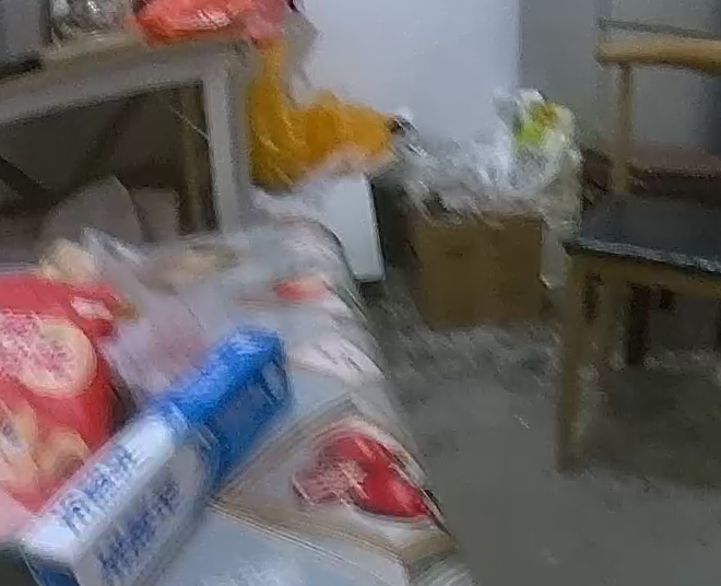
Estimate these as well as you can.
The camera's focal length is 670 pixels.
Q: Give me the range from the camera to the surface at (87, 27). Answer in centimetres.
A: 99.5
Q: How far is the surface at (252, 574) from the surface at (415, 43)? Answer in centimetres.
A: 215.0
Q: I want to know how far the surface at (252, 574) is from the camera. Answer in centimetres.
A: 27.4
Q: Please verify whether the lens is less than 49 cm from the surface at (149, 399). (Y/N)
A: Y
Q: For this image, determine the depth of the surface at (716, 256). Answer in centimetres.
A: 85.7
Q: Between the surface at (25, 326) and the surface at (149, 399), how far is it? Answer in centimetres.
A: 8.9
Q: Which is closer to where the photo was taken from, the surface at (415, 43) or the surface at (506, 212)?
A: surface at (506, 212)
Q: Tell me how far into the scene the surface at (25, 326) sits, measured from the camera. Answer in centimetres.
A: 36.1
